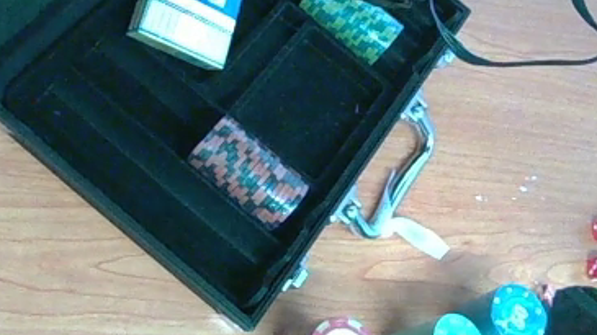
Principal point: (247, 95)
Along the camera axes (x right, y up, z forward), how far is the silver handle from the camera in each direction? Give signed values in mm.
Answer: (116, -56, 456)
